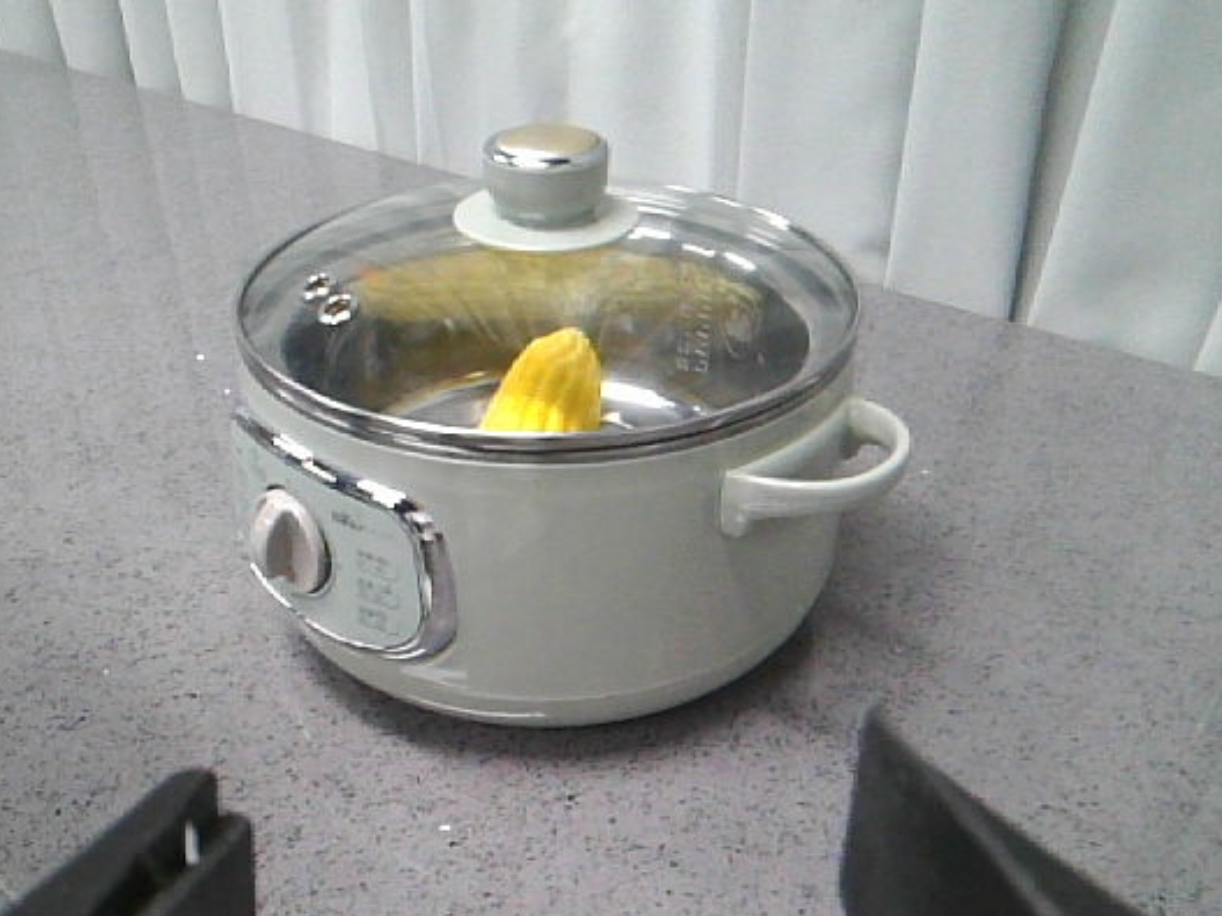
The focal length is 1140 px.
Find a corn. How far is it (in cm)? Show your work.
Position in the image: (550, 388)
Edges: (504, 379), (599, 379)
Size in pixels = 599 − 504 = 95 px
Actual size ≈ 4.1 cm
Depth = focal length × actual size / size in pixels = 1140 × 4.1 / 95 = 49.2 cm
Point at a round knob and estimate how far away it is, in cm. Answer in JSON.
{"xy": [286, 546], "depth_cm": 40.5}
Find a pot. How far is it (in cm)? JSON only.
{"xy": [601, 573], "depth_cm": 37.4}
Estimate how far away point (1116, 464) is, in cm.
59.1
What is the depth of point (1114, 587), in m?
0.510
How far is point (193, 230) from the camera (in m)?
0.875
